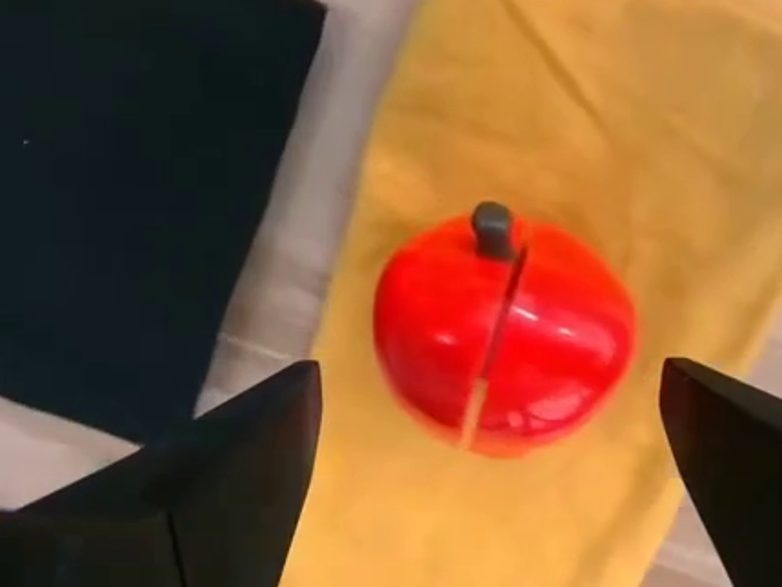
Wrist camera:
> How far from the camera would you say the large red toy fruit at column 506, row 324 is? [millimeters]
118 mm.
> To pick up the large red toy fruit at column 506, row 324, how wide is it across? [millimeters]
54 mm.
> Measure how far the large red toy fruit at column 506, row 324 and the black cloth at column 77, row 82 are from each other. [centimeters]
11.7 cm.
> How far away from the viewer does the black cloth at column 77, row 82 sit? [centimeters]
14.1 cm.
